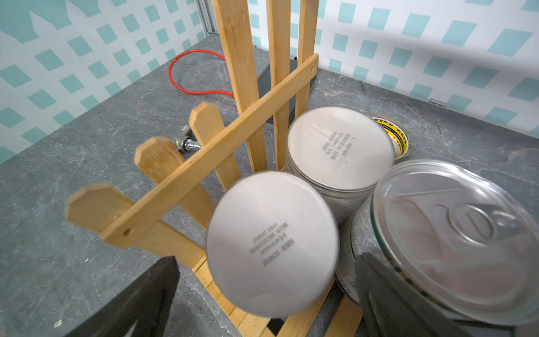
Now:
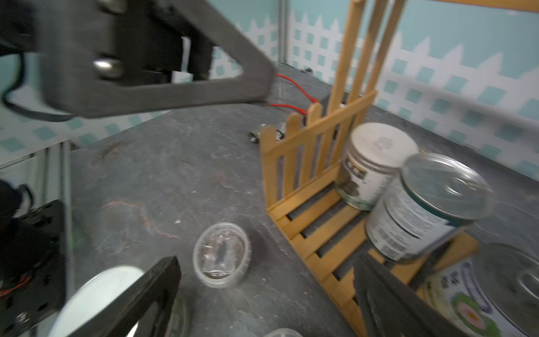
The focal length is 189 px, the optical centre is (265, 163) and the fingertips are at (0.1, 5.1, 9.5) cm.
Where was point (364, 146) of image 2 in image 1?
[309, 158]
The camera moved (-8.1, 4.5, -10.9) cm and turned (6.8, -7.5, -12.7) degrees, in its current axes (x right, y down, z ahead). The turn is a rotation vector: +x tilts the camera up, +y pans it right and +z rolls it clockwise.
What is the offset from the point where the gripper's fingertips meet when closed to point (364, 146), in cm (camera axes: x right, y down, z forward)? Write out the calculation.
Match in image 1: (309, 158)
Lens distortion: small
Corrected for the turn = (309, 158) rotated by (-6.8, 7.5, 12.7) degrees = (334, 194)
Parallax in y = 194 - 146 = 48 px
Pixels from centre = 194 - 163 = 31 px
Depth = (focal length * move down - pixels from centre * move ahead) / parallax = (189 * 4.5 - 31 * (-10.9)) / 48 = (850.5 - (-337.9)) / 48 = 1188.4 / 48 = 24.8 cm
Right of the camera ~ 13.0 cm
Down from the camera ~ -2.0 cm
From the fingertips = (right, down, depth) - fingertips = (13.0, -2.0, 24.8) - (0.1, 5.1, 9.5) = (12.9, -7.1, 15.3) cm
Would the fingertips close on that exact spot? no
